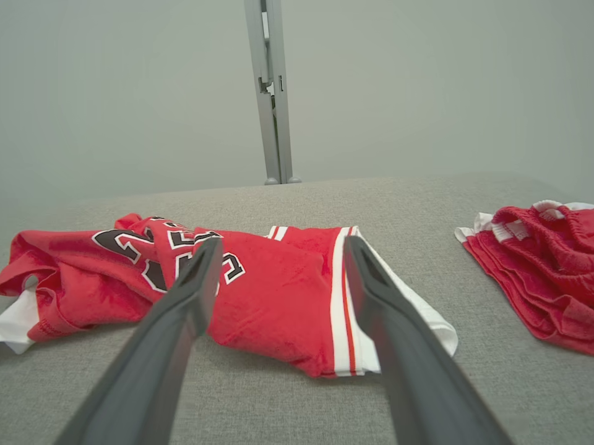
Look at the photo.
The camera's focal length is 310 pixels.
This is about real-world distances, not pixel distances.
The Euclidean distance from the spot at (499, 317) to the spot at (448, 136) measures 67.5 centimeters.
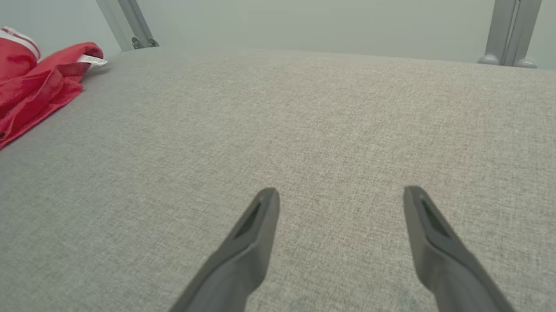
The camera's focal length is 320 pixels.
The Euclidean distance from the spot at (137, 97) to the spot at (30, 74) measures 13.8 centimeters.
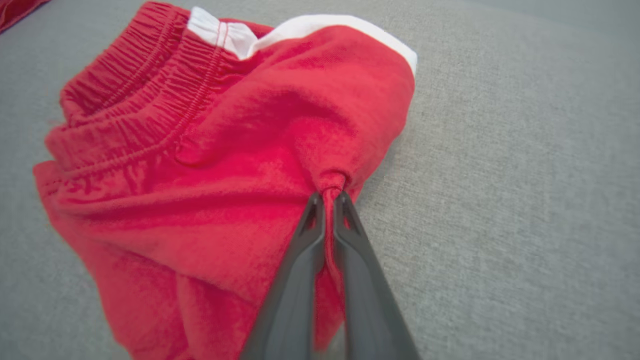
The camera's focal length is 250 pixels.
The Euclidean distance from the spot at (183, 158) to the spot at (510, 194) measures 17.9 centimeters.
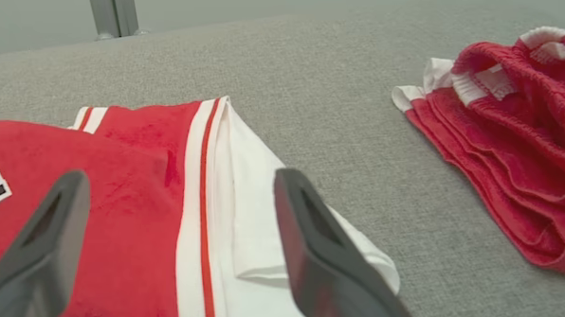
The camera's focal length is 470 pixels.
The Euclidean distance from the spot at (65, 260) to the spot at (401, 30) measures 39.3 centimeters.
